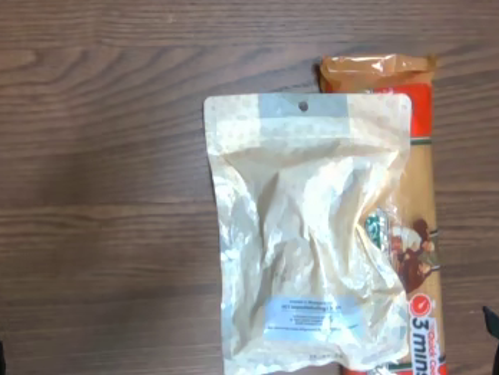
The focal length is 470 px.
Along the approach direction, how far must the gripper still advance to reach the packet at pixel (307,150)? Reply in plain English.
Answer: Looks like 27.8 cm.
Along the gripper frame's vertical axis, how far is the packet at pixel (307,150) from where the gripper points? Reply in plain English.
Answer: Move the gripper 6.6 cm down.
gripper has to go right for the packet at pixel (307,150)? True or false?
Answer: True
